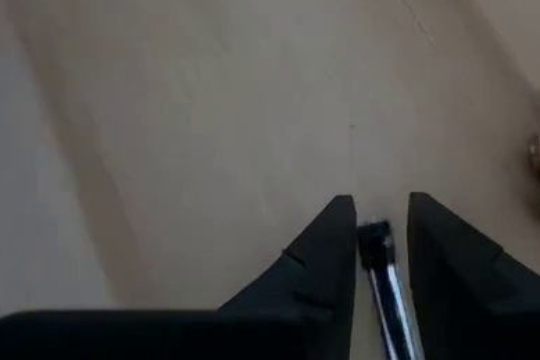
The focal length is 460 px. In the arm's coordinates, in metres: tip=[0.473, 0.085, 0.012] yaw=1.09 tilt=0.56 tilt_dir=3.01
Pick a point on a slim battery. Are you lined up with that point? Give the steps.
Slim battery: pixel (383, 284)
Spot straight below the gripper: (380, 210)
Offset right in the picture ≈ 0.001 m
Offset up in the picture ≈ -0.019 m
Picture right, in the arm's axes = (cos(yaw), sin(yaw)) = (cos(1.09), sin(1.09)) = (0.462, 0.887)
Picture up, in the arm's axes = (-sin(yaw), cos(yaw)) = (-0.887, 0.462)
Move = offset right × picture right + offset up × picture up = 0.001 × (0.462, 0.887) + (-0.019) × (-0.887, 0.462) = (0.017, -0.008) m
Goal = tip + move = (0.473, 0.085) + (0.017, -0.008) = (0.490, 0.077) m
Length of the move = √(0.017² + (-0.008)²) = 0.019 m
Lined up (within 0.02 m)? 0.019 < 0.02, so yes
